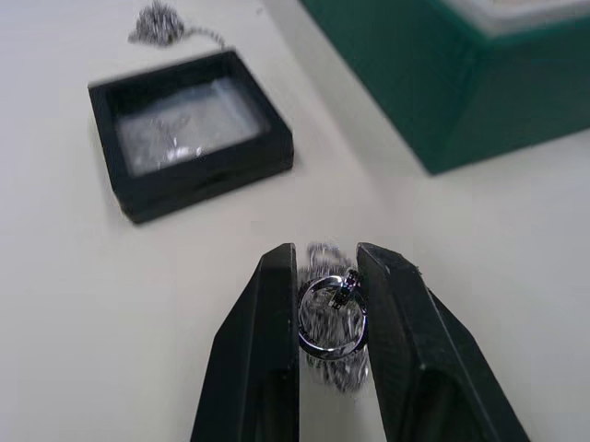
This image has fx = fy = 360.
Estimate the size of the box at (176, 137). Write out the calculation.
Actual span ≈ 6.7 cm
Endpoints: (104, 156), (277, 113)
Apparent span = √((277 − 104)² + (156 − 113)²) = 178 px
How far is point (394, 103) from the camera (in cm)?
16.1
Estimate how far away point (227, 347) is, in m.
0.065
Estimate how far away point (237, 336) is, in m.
0.067
